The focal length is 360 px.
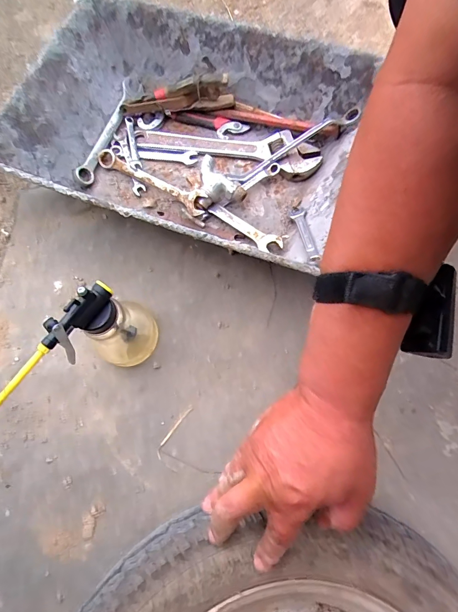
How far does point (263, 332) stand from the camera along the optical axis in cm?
48.5

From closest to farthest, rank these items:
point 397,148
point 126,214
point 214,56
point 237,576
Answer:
point 397,148, point 237,576, point 126,214, point 214,56

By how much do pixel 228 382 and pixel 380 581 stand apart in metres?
0.244

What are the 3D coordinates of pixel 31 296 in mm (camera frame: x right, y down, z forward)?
(-273, -13, 501)

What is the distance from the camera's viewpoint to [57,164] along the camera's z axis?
20.24 inches

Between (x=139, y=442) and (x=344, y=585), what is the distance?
254 millimetres

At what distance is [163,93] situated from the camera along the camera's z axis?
0.540 m

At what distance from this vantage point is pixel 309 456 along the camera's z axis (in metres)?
0.268

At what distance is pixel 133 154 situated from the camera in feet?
1.830

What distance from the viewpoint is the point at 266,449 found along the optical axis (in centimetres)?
28.7

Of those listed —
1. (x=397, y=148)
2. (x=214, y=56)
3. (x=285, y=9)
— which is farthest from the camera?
(x=285, y=9)

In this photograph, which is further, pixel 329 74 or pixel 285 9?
pixel 285 9

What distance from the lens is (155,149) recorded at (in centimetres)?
55.8

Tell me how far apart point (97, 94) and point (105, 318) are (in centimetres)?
38.9

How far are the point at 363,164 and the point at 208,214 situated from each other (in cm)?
30.9

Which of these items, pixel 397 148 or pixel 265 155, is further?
pixel 265 155

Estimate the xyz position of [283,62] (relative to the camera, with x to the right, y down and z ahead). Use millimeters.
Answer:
(74, -331, 494)

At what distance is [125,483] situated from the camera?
425mm

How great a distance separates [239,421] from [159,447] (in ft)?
0.332

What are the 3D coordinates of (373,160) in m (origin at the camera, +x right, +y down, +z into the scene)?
(0.087, -0.088, 0.219)

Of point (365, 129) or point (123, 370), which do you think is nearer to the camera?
point (365, 129)

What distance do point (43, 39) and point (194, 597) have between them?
866 millimetres

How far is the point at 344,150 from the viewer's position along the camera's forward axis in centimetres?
49.7
